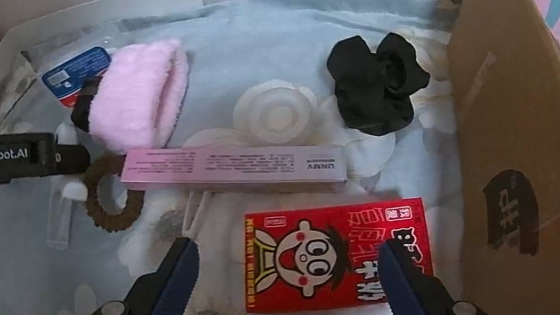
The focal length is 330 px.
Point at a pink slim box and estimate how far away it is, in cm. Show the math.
Position in the image: (299, 168)
Edge pixels: (233, 147), (234, 190)
Apparent size = √((234 - 233)² + (190 - 147)²) = 43 px
Real size ≈ 2.5 cm
Depth = focal length × real size / apparent size = 330 × 2.5 / 43 = 19.2 cm
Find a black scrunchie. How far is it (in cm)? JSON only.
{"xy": [373, 86], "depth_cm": 16.7}
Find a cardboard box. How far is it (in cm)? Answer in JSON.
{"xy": [533, 264], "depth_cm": 9.0}
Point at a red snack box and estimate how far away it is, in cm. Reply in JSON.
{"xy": [311, 259], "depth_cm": 14.3}
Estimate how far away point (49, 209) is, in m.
0.205
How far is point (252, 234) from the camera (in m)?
0.151
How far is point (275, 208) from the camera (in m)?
0.186
